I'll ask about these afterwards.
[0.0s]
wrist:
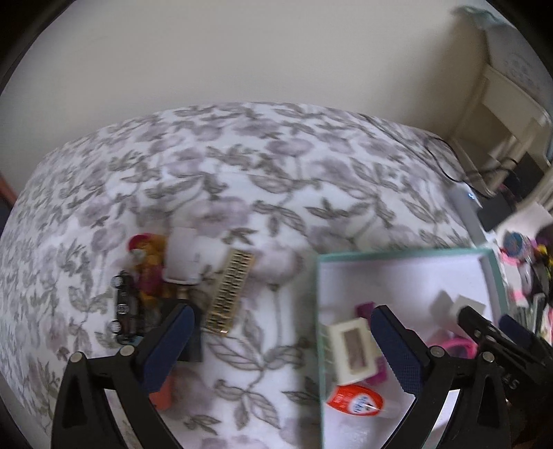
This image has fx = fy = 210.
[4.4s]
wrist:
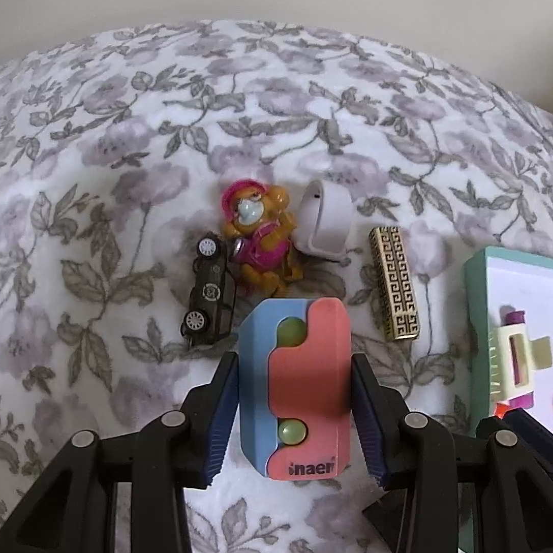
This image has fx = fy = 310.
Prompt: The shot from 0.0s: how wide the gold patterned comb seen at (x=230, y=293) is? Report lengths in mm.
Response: 21

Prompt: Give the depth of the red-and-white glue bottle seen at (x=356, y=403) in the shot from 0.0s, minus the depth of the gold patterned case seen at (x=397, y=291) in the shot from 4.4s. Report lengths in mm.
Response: -67

